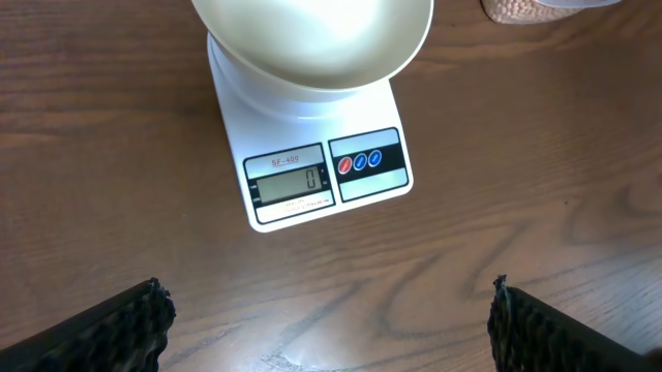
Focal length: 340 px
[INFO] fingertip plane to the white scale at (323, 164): 19.6 centimeters
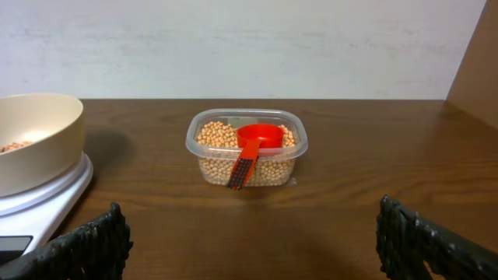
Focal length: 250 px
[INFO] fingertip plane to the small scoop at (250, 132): 26.5 centimeters
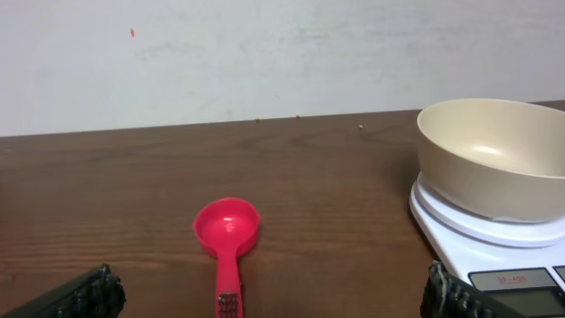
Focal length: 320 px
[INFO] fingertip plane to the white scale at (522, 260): 14.2 centimeters
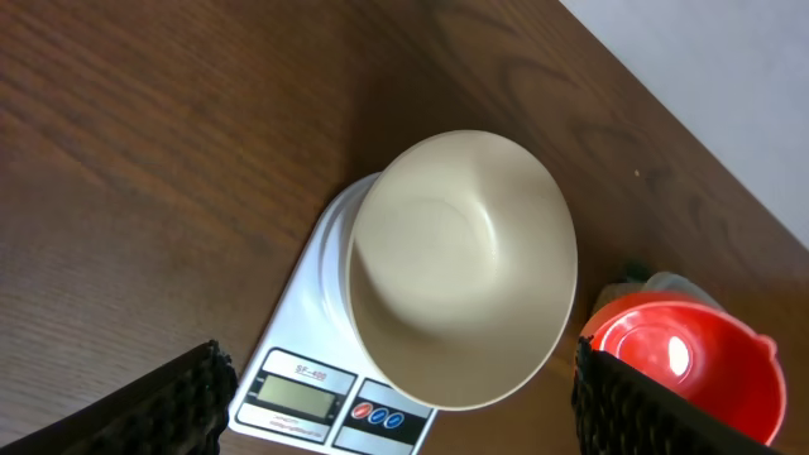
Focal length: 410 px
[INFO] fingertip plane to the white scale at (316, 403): 13.4 centimeters
